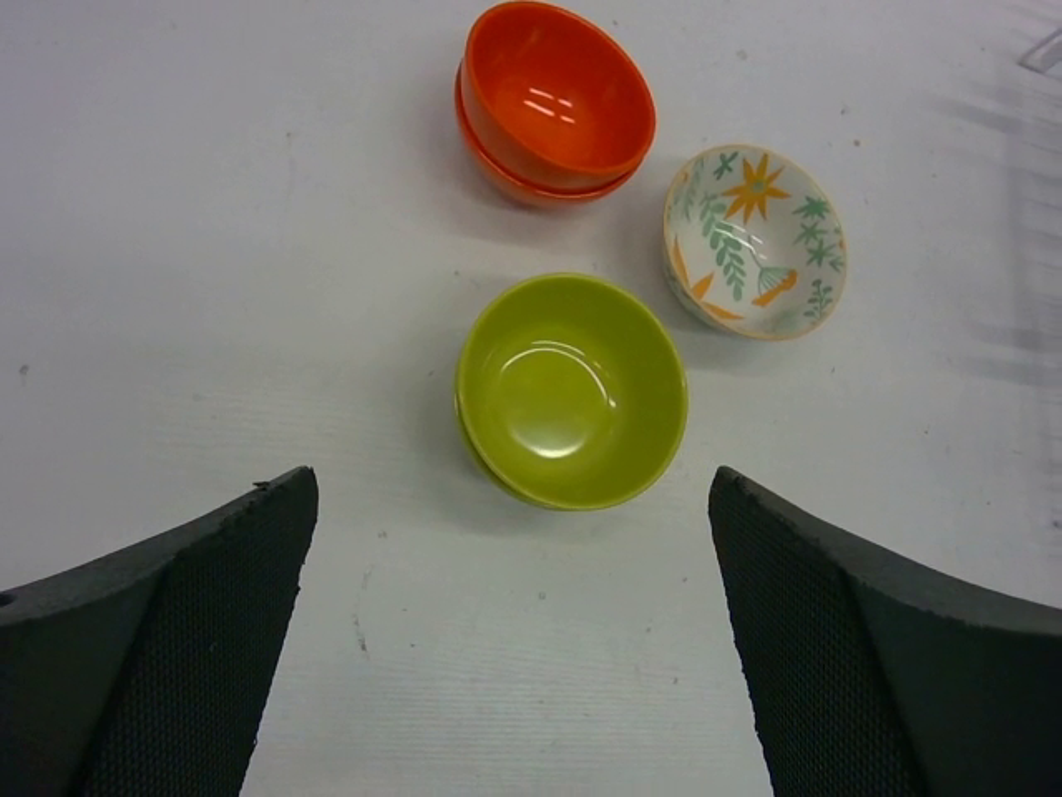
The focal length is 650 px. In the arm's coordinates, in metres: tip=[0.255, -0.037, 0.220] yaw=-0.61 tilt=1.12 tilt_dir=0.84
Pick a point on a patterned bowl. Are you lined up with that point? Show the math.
Patterned bowl: at (754, 239)
Where the gripper would land if lowered vertically: (425, 547)
Gap right in the picture ~ 0.200 m
Gap up in the picture ~ 0.197 m
Picture right, in the arm's axes = (cos(yaw), sin(yaw)) = (cos(-0.61), sin(-0.61)) = (0.820, -0.573)
Picture up, in the arm's axes = (-sin(yaw), cos(yaw)) = (0.573, 0.820)
Move = gap right * picture right + gap up * picture up = 0.200 * (0.820, -0.573) + 0.197 * (0.573, 0.820) = (0.277, 0.047) m
Goal = tip + move = (0.255, -0.037) + (0.277, 0.047) = (0.532, 0.010) m
Distance to move = sqrt(0.277**2 + 0.047**2) = 0.281 m
Lined up (within 0.02 m)? 0.281 >= 0.02, so no
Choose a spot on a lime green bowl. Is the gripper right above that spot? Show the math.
Lime green bowl: at (569, 369)
Where the gripper would land if lowered vertically: (425, 547)
Gap right in the picture ~ 0.070 m
Gap up in the picture ~ 0.094 m
Picture right, in the arm's axes = (cos(yaw), sin(yaw)) = (cos(-0.61), sin(-0.61)) = (0.820, -0.573)
Picture up, in the arm's axes = (-sin(yaw), cos(yaw)) = (0.573, 0.820)
Move = gap right * picture right + gap up * picture up = 0.070 * (0.820, -0.573) + 0.094 * (0.573, 0.820) = (0.111, 0.037) m
Goal = tip + move = (0.255, -0.037) + (0.111, 0.037) = (0.366, 0.000) m
Distance to move = sqrt(0.111**2 + 0.037**2) = 0.117 m
Lined up (within 0.02 m)? 0.117 >= 0.02, so no
